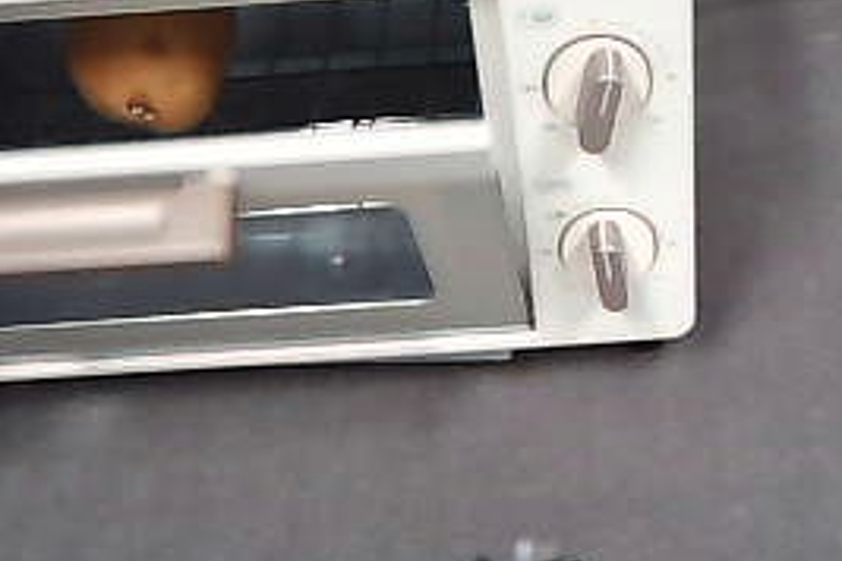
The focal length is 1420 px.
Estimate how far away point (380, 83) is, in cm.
65.5
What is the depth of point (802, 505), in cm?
53.6
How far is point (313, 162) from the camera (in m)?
0.491
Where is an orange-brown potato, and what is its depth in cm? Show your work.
Location: (146, 70)
Endpoints: (70, 70), (225, 70)
Span in pixels = 225 − 70 = 155 px
Physical span ≈ 5.5 cm
Depth = focal length × physical span / span in pixels = 1420 × 5.5 / 155 = 50.4 cm
